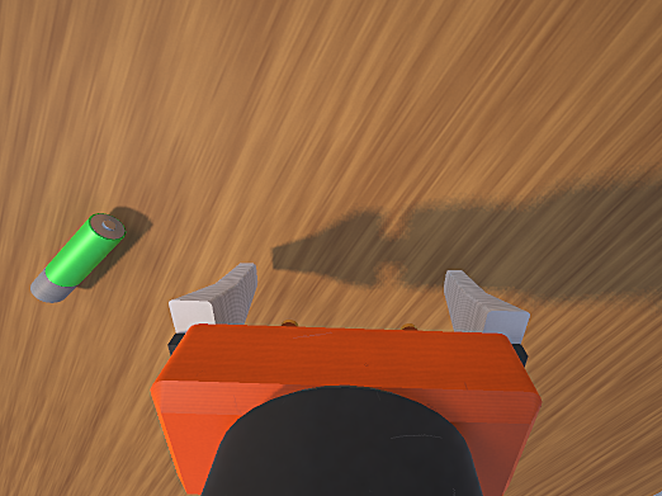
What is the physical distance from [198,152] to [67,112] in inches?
1.95

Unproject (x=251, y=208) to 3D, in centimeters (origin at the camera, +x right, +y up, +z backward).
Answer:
(-3.3, 1.7, -15.0)

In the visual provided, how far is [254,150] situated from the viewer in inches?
5.43

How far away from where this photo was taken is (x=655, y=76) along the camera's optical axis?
0.112 meters

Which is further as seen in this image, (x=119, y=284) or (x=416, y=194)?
(x=119, y=284)

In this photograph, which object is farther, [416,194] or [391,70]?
[416,194]

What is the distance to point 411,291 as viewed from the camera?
0.534 feet

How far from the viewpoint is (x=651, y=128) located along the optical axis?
120 millimetres

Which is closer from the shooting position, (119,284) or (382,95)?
(382,95)

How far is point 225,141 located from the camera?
137 millimetres

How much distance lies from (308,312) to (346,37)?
0.120m

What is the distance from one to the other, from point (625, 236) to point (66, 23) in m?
0.230

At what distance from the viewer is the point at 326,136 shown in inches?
5.22

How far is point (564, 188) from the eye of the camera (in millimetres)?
133

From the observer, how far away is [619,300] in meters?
0.155

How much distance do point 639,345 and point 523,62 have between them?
15.4 cm

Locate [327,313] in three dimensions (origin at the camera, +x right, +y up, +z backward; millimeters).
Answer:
(-1, -33, -173)

